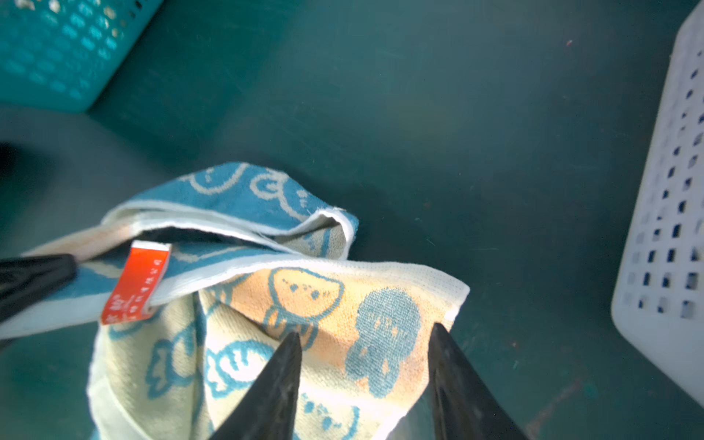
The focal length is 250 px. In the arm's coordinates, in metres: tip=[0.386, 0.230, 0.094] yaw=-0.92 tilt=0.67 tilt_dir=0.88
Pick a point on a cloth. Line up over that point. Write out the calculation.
Cloth: at (262, 242)
Going straight down, the gripper lands at: (365, 313)
Offset right in the picture: about -0.062 m
Offset up in the picture: about 0.038 m
Picture right, in the arm's axes = (cos(yaw), sin(yaw)) = (cos(-0.92), sin(-0.92)) = (0.606, -0.796)
Picture up, in the arm's axes = (-sin(yaw), cos(yaw)) = (0.796, 0.606)
Move = offset right * picture right + offset up * picture up = -0.062 * (0.606, -0.796) + 0.038 * (0.796, 0.606) = (-0.007, 0.072) m
New position = tip + move = (0.386, 0.230) + (-0.007, 0.072) = (0.379, 0.302) m
Length of the move = sqrt((-0.007)^2 + 0.072^2) = 0.072 m
Already lined up (within 0.02 m)? 0.072 >= 0.02, so no
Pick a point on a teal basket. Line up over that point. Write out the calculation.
Teal basket: at (67, 41)
Going straight down, the gripper lands at: (365, 313)
Offset right in the picture: about -0.239 m
Offset up in the picture: about 0.187 m
Picture right, in the arm's axes = (cos(yaw), sin(yaw)) = (cos(-0.92), sin(-0.92)) = (0.606, -0.796)
Picture up, in the arm's axes = (-sin(yaw), cos(yaw)) = (0.796, 0.606)
Move = offset right * picture right + offset up * picture up = -0.239 * (0.606, -0.796) + 0.187 * (0.796, 0.606) = (0.004, 0.304) m
New position = tip + move = (0.386, 0.230) + (0.004, 0.304) = (0.390, 0.534) m
Length of the move = sqrt(0.004^2 + 0.304^2) = 0.304 m
Already lined up (within 0.02 m)? 0.304 >= 0.02, so no
